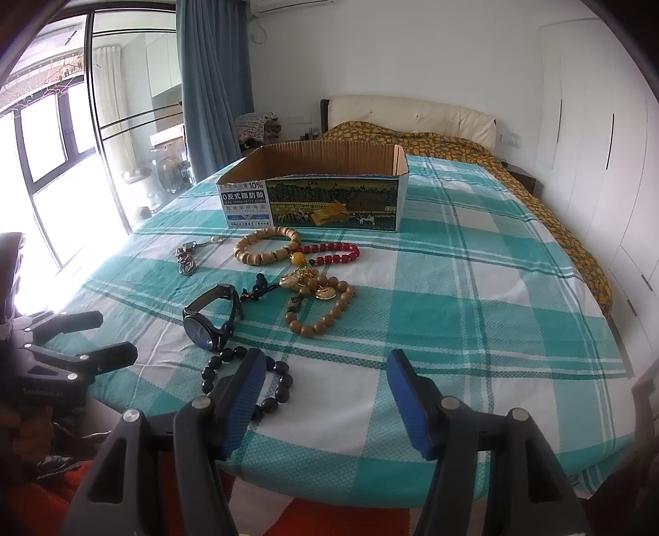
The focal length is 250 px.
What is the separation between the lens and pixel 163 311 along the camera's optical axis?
0.26 m

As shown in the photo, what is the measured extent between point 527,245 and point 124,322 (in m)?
0.60

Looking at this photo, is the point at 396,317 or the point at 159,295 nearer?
the point at 396,317

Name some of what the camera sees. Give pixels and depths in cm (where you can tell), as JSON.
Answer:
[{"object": "tan bead bracelet", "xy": [325, 311]}, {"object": "pale wooden bracelet", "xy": [265, 245]}, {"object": "open cardboard box", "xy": [312, 198], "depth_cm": 33.7}, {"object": "black watch", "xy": [212, 315]}, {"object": "metal keychain", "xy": [188, 256], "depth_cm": 32.8}, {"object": "orange patterned cover", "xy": [433, 136], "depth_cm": 183.4}]

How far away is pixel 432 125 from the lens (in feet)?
6.05

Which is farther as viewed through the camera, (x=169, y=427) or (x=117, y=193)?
(x=117, y=193)

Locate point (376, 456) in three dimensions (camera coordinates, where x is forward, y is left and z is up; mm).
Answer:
(141, -35, -116)

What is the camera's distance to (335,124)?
2090 mm

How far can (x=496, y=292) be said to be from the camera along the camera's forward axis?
24.7 centimetres

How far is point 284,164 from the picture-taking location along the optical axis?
1.628 ft

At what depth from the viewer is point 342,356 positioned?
20.7 centimetres

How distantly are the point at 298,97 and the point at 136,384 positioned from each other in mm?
2799

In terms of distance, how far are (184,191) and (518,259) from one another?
8.621ft

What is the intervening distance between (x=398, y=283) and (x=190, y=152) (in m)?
1.95

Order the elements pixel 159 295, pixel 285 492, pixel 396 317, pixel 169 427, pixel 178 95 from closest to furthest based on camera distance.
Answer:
pixel 169 427
pixel 285 492
pixel 396 317
pixel 159 295
pixel 178 95

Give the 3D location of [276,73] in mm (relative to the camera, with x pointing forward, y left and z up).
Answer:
(1932, 501, 2220)

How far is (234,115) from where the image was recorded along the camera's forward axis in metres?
2.06

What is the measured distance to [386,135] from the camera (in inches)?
74.25
